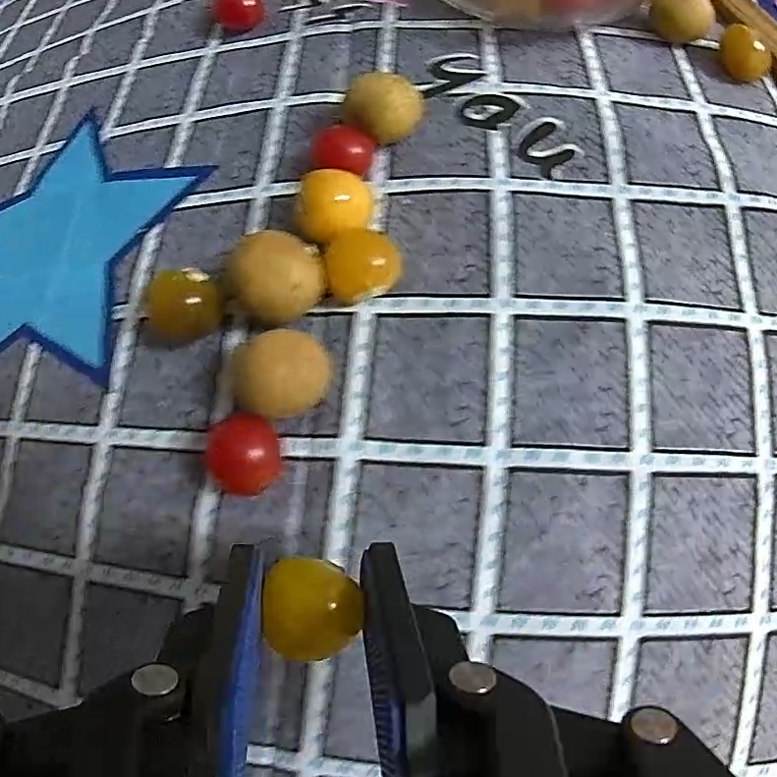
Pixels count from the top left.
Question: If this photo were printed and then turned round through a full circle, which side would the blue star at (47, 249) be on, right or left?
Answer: left

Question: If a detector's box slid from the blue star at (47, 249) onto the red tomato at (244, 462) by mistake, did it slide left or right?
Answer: right

